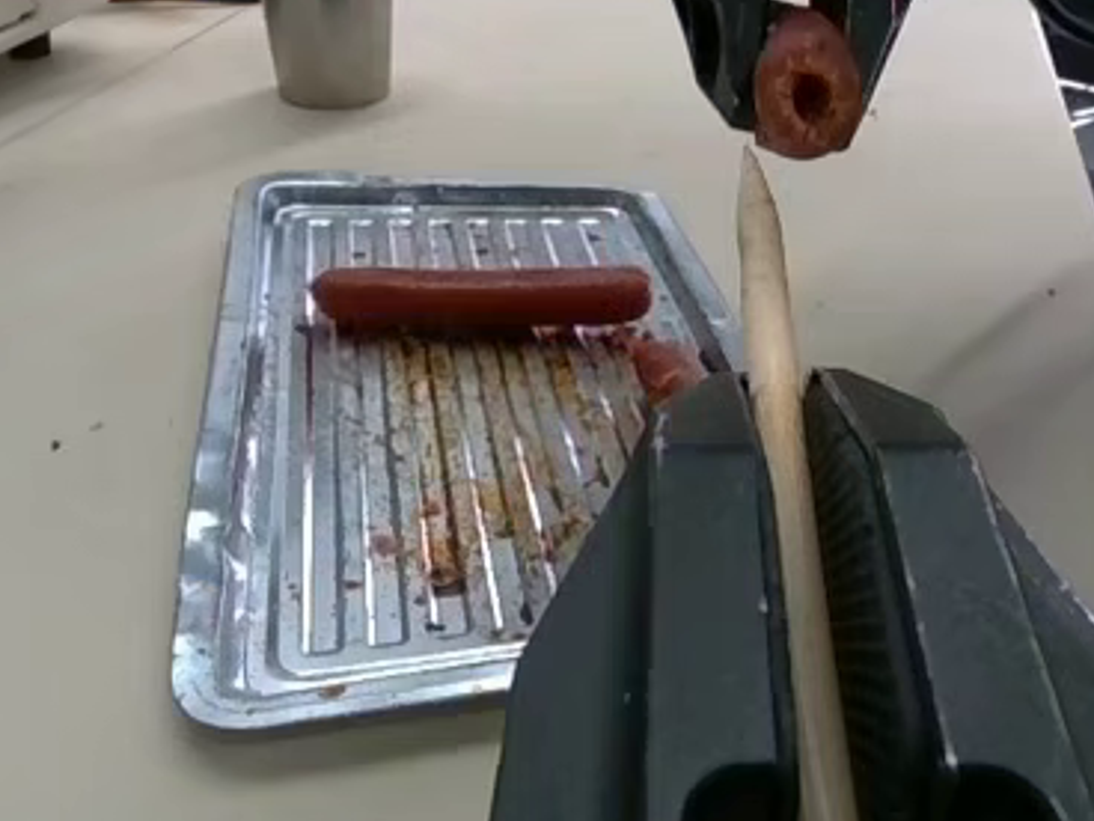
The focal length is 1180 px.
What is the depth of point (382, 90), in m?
0.517
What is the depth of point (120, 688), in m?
0.219
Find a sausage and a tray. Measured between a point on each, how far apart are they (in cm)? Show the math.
Sausage: at (370, 298), depth ~ 32.7 cm
Tray: at (393, 501), depth ~ 26.6 cm
Gap across the image ~ 5.3 cm
Depth gap = 32.7 - 26.6 = 6.1 cm
Distance = sqrt(gap across the image**2 + depth gap**2) = sqrt(5.3**2 + 6.1**2) = 8.1 cm
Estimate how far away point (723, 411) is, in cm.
8.5
